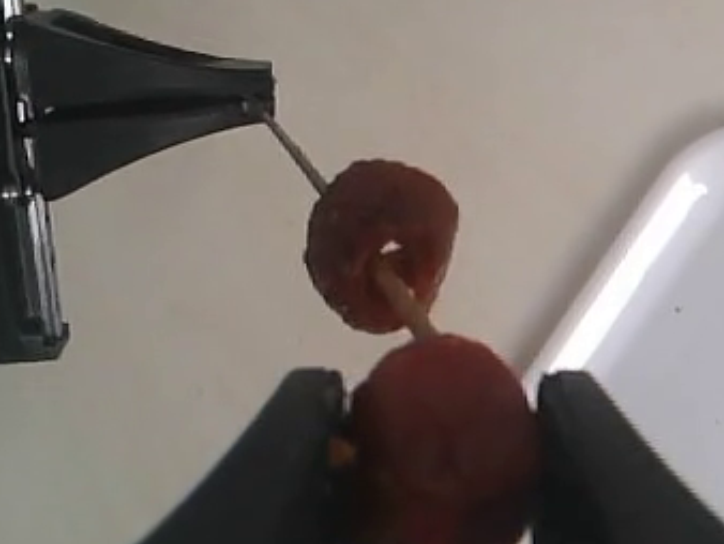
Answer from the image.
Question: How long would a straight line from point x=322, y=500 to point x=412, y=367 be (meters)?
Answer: Approximately 0.018 meters.

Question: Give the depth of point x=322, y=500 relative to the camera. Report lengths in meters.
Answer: About 0.101 meters from the camera.

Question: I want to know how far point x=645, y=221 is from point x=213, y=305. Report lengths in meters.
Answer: ~0.235 meters

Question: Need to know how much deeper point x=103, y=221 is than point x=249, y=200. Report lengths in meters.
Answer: Roughly 0.092 meters.

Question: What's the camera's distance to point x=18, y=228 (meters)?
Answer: Roughly 0.271 meters.

